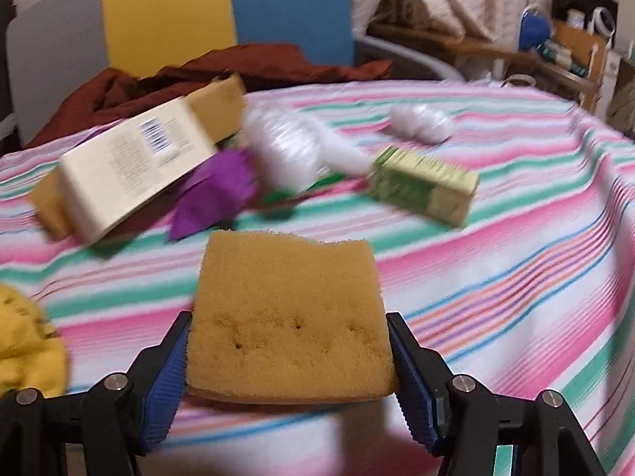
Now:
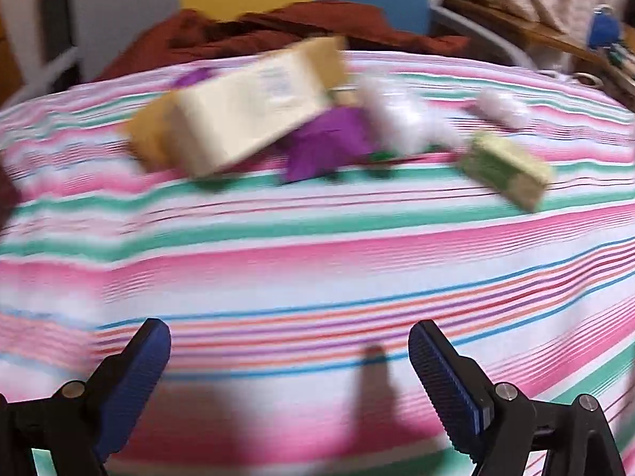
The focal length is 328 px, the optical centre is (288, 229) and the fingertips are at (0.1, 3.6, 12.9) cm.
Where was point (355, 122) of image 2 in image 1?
[241, 164]
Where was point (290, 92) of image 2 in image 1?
[172, 143]
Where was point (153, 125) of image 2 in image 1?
[51, 194]
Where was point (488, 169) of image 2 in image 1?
[401, 190]
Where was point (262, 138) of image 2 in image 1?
[145, 195]
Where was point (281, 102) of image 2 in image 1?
[163, 155]
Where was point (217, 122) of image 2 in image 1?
[90, 186]
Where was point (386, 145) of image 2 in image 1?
[276, 184]
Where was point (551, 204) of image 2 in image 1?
[482, 214]
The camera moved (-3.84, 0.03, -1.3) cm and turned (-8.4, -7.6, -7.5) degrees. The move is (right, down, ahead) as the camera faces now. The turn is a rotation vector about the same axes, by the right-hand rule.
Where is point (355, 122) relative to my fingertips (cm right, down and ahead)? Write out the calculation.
In image 1: (241, 164)
Lens distortion: small
Without the rotation = (241, 164) rotated by (8.4, 7.6, 7.5) degrees = (296, 110)
Parallax in x = 296 - 355 = -59 px
Pixels from centre = 296 - 288 = 8 px
Depth = (focal length · move right - pixels from centre · move ahead) / parallax = (328 · (-3.84) - 8 · (-1.3)) / (-59) = (-1259.52 - (-10.4)) / (-59) = -1249.12 / (-59) = 21.2 cm
Right of the camera ≈ 4.6 cm
Down from the camera ≈ -7.3 cm
Offset = (right, down, depth) - fingertips = (4.6, -7.3, 21.2) - (0.1, 3.6, 12.9) = (4.5, -10.9, 8.3) cm
If I closed now, would that point be between the fingertips? no
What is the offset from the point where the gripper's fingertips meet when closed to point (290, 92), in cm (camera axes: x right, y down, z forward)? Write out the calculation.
In image 1: (172, 143)
Lens distortion: too large to triangulate
Depth ≈ 20.3 cm
Right of the camera ≈ 0.1 cm
Down from the camera ≈ -9.0 cm
Offset = (right, down, depth) - fingertips = (0.1, -9.0, 20.3) - (0.1, 3.6, 12.9) = (0.0, -12.6, 7.4) cm
If I closed now, would that point be between the fingertips? no
